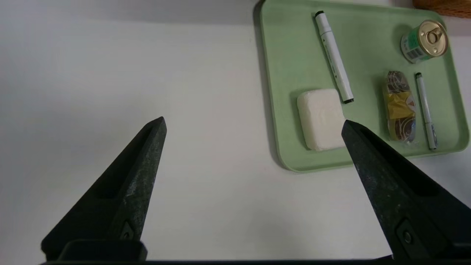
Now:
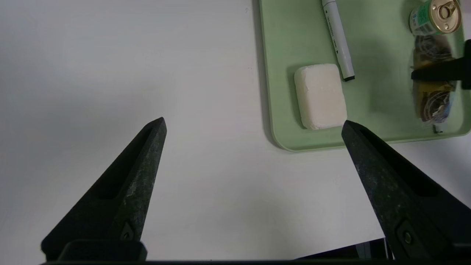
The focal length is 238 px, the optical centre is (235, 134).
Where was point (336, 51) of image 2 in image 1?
[335, 76]
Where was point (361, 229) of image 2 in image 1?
[368, 246]
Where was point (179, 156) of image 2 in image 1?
[191, 180]
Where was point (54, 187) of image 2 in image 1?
hidden
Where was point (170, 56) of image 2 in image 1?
[181, 85]
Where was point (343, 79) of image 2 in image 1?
[342, 102]
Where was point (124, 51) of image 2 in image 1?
[139, 82]
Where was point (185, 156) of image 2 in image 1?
[197, 180]
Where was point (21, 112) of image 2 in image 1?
[44, 142]
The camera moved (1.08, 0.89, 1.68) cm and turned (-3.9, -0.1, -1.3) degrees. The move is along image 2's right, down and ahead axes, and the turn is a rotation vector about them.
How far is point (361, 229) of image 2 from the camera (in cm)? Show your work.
Match in image 1: (368, 246)
Lens distortion: small
With the camera's turn undone = (368, 246) rotated by (3.9, 0.1, 1.3) degrees = (362, 230)
Parallax in x = 362 − 361 = 1 px, too small to triangulate
Depth by eye ≈ 34.5 cm
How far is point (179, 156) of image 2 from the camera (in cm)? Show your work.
Match in image 1: (191, 180)
Lens distortion: small
With the camera's turn undone = (191, 180) rotated by (3.9, 0.1, 1.3) degrees = (191, 162)
Parallax in x = 191 − 179 = 12 px
Pixels from centre = 191 − 235 = -44 px
Depth = (focal length × move right − pixels from centre × move ahead) / parallax = (238 × 1.08 − (-44) × 1.68) / 12 = (257.04 − (-73.92)) / 12 = 330.96 / 12 = 27.6 cm
